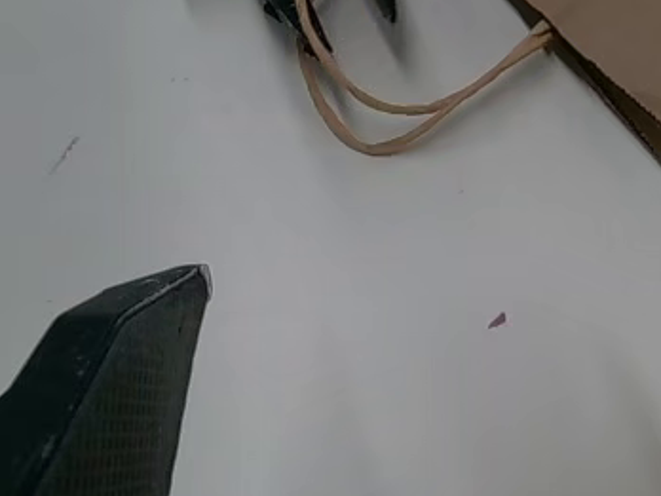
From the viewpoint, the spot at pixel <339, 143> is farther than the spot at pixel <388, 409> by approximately 1.7 inches.
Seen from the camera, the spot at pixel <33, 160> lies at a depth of 10.0 inches.
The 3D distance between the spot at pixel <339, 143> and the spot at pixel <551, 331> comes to 3.6 inches.
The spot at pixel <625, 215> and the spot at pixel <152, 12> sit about 7.2 inches from each other.
